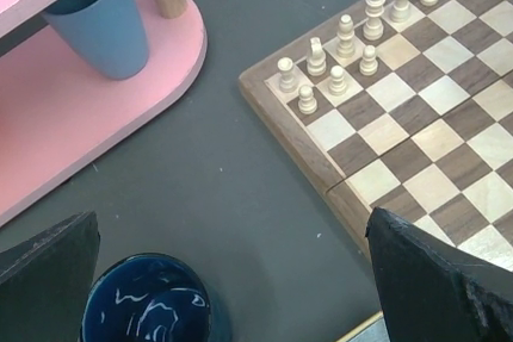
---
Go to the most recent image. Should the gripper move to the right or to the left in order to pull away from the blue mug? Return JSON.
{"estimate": "right"}

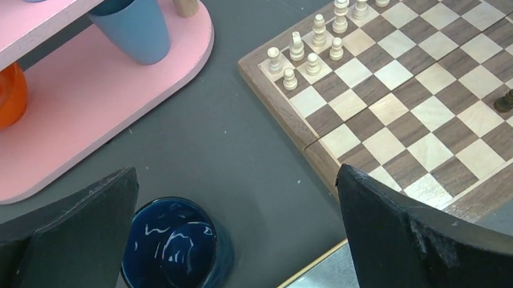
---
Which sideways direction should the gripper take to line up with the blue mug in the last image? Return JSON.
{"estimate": "left"}

